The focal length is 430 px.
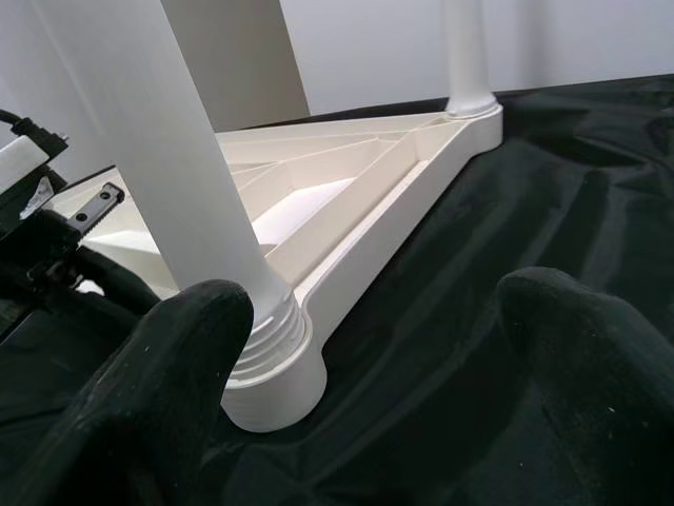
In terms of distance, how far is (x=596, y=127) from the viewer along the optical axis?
1.545 ft

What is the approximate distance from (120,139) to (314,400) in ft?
0.482

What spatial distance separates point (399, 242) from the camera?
1.049 feet

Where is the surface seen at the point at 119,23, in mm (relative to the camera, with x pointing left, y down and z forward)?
(73, -75, 142)

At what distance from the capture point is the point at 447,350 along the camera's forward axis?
0.752 ft

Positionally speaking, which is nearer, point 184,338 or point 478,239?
point 184,338

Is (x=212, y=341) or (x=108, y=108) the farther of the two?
(x=108, y=108)

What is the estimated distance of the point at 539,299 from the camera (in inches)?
3.34

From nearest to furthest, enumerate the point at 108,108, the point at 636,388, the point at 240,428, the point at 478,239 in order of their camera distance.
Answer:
the point at 636,388, the point at 108,108, the point at 240,428, the point at 478,239

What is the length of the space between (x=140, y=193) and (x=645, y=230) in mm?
313

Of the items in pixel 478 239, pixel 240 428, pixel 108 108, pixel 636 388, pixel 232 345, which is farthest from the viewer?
pixel 478 239

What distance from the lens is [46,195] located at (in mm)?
182

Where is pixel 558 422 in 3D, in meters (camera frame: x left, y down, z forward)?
(-0.041, 0.033, 0.078)

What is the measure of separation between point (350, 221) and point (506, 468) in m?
0.180

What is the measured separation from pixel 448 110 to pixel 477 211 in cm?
17.6

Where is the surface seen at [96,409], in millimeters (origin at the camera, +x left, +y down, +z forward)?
(33, 22, 57)

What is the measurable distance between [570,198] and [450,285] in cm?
14.9

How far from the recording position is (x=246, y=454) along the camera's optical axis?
19.8 centimetres

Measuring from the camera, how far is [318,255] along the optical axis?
271 mm

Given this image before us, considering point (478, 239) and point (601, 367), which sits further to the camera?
point (478, 239)

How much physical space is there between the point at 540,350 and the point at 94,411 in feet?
0.259

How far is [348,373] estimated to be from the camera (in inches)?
9.04

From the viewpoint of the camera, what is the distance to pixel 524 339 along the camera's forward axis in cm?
9.2
